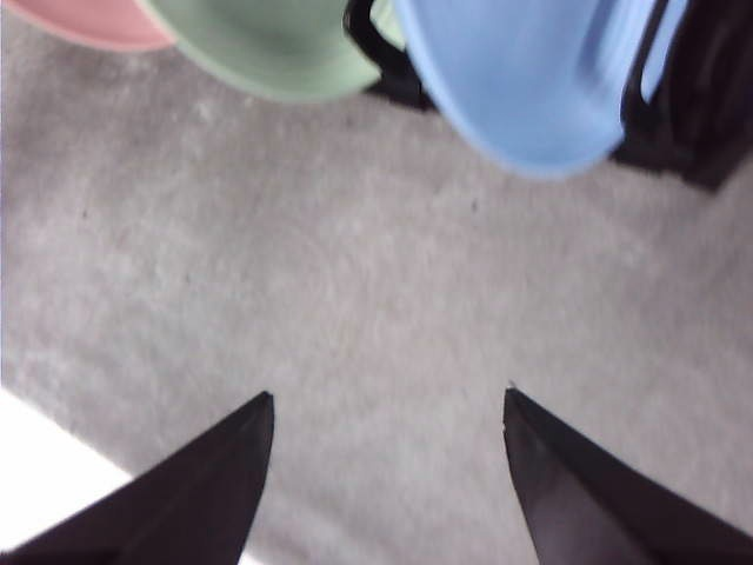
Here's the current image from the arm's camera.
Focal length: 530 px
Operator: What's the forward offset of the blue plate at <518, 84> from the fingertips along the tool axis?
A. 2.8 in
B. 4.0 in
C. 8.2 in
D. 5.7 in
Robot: D. 5.7 in
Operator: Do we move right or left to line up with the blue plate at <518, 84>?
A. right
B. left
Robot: A. right
